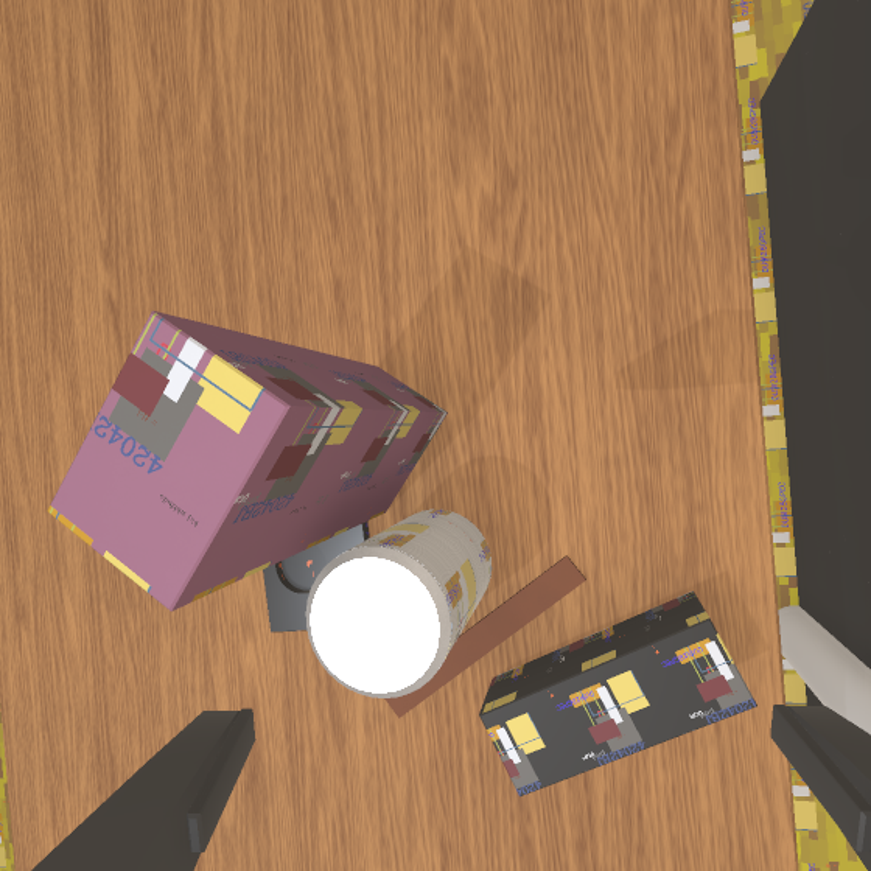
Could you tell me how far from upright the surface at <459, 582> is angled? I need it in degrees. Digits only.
0
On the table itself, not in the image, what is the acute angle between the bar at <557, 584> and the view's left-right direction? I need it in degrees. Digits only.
40
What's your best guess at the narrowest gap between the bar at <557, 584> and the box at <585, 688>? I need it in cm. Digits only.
1.4
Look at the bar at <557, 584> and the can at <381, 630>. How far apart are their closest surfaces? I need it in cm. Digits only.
1.0
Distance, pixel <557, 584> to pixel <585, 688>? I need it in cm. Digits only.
6.4
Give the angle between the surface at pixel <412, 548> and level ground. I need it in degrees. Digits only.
90
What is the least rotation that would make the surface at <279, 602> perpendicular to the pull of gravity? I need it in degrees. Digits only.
0
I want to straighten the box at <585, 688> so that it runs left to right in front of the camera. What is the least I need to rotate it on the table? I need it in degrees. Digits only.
28
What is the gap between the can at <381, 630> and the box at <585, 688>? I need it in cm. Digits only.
4.3
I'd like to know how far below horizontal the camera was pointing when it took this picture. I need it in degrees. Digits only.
76
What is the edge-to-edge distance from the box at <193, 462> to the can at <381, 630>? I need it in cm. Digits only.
1.2
